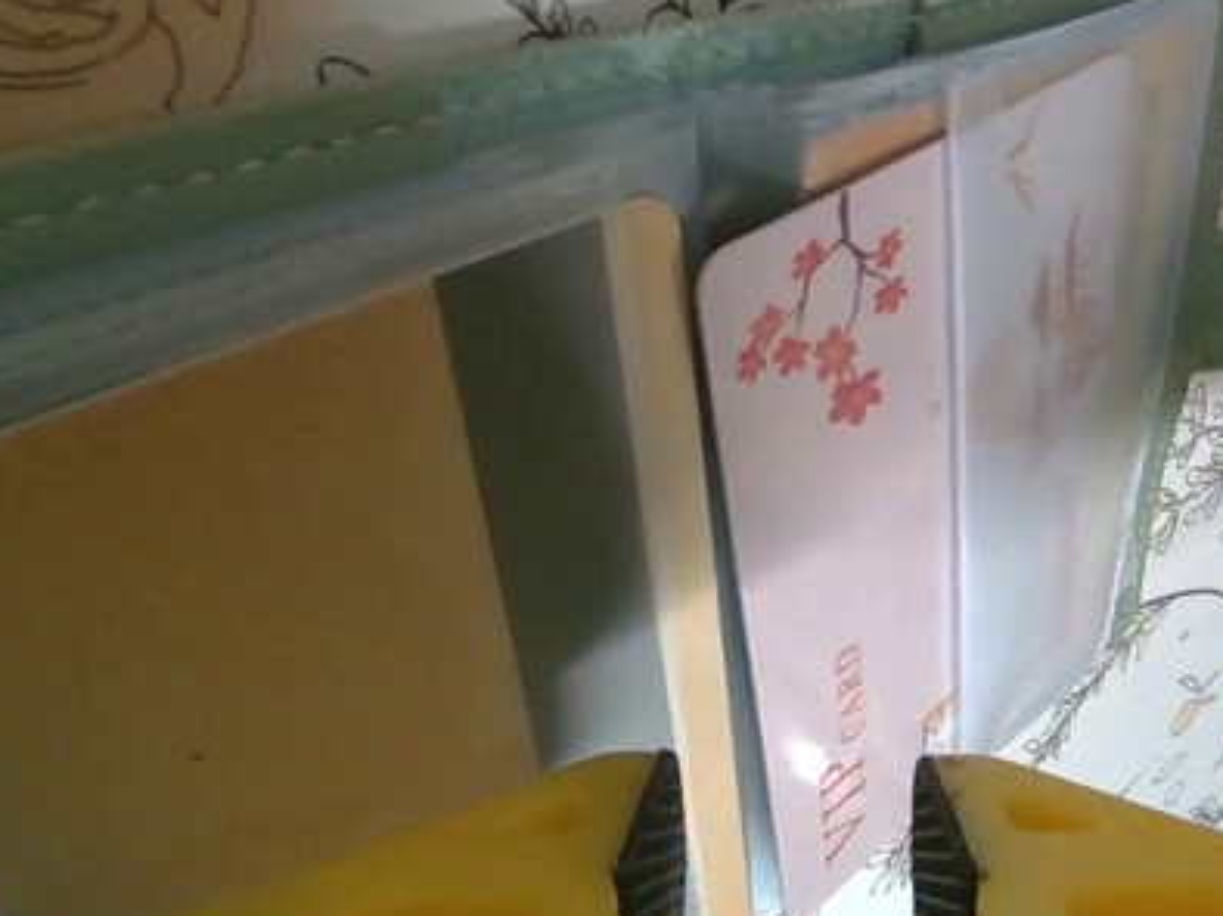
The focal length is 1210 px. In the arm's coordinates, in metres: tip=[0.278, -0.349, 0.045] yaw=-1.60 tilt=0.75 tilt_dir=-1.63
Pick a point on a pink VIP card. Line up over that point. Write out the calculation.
Pink VIP card: at (830, 520)
Spot straight below the gripper: (670, 702)
Offset right in the picture ≈ 0.018 m
Offset up in the picture ≈ 0.012 m
Picture right, in the arm's axes = (cos(yaw), sin(yaw)) = (cos(-1.60), sin(-1.60)) = (-0.029, -1.000)
Picture up, in the arm's axes = (-sin(yaw), cos(yaw)) = (1.000, -0.029)
Move = offset right * picture right + offset up * picture up = 0.018 * (-0.029, -1.000) + 0.012 * (1.000, -0.029) = (0.011, -0.018) m
New position = tip + move = (0.278, -0.349) + (0.011, -0.018) = (0.289, -0.367) m
Distance to move = sqrt(0.011^2 + (-0.018)^2) = 0.021 m
Lined up already (within 0.02 m)? 0.021 >= 0.02, so no
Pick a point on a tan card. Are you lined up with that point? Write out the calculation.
Tan card: at (150, 613)
Spot straight below the gripper: (670, 702)
Offset right in the picture ≈ -0.035 m
Offset up in the picture ≈ 0.028 m
Picture right, in the arm's axes = (cos(yaw), sin(yaw)) = (cos(-1.60), sin(-1.60)) = (-0.029, -1.000)
Picture up, in the arm's axes = (-sin(yaw), cos(yaw)) = (1.000, -0.029)
Move = offset right * picture right + offset up * picture up = -0.035 * (-0.029, -1.000) + 0.028 * (1.000, -0.029) = (0.029, 0.034) m
New position = tip + move = (0.278, -0.349) + (0.029, 0.034) = (0.307, -0.315) m
Distance to move = sqrt(0.029^2 + 0.034^2) = 0.045 m
Lined up (within 0.02 m)? 0.045 >= 0.02, so no
